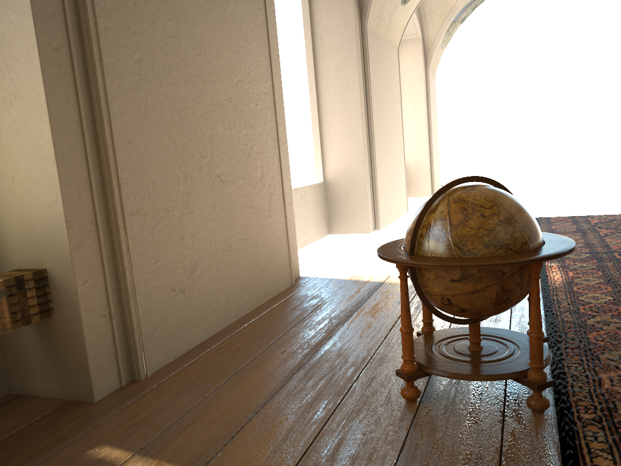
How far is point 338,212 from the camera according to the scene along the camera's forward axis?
11.4 meters

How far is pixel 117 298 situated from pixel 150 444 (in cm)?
135

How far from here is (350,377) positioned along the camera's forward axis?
4061 millimetres

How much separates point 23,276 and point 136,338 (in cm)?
98

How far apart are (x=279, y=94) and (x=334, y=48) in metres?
4.19

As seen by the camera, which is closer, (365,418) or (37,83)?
(365,418)

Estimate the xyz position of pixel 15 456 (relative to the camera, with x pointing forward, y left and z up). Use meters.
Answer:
(3.32, 1.82, -1.31)

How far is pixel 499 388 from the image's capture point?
144 inches

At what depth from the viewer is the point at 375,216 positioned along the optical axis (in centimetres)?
1154

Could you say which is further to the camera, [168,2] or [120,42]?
[168,2]

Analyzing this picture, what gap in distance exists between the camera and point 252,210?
6.22 m

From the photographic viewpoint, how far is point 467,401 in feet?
11.5

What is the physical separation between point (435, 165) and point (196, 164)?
591 inches

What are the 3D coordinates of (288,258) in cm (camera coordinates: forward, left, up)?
(712, 29, -20)

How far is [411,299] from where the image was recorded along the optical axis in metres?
6.02

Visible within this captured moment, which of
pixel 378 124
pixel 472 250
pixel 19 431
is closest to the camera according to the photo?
pixel 472 250

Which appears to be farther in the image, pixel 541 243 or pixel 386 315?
pixel 386 315

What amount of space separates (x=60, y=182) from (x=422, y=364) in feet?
9.15

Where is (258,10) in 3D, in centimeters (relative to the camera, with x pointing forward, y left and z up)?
(647, 63, 281)

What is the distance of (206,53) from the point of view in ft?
17.7

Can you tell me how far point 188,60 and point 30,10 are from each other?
1.67 meters

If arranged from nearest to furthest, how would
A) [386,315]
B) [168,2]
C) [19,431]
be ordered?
[19,431] < [168,2] < [386,315]

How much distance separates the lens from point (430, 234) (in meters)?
3.39
